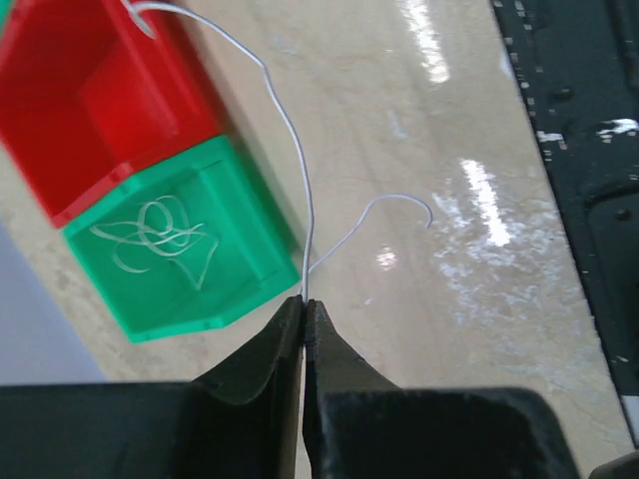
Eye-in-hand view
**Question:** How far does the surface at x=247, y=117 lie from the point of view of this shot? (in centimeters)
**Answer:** approx. 28.6 cm

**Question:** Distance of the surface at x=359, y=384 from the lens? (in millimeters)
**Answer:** approx. 74 mm

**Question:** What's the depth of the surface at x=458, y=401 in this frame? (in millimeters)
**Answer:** approx. 33 mm

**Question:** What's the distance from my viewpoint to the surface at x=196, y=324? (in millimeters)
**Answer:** approx. 291 mm

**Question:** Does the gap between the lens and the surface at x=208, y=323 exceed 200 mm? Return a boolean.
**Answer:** true

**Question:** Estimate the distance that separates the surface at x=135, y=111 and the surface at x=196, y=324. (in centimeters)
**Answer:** approx. 19.3 cm

